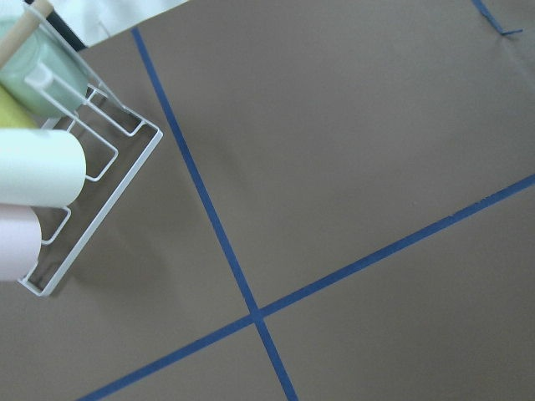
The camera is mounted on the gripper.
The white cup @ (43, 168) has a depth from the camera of thirty-three centimetres.
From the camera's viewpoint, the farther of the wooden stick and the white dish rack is the white dish rack.
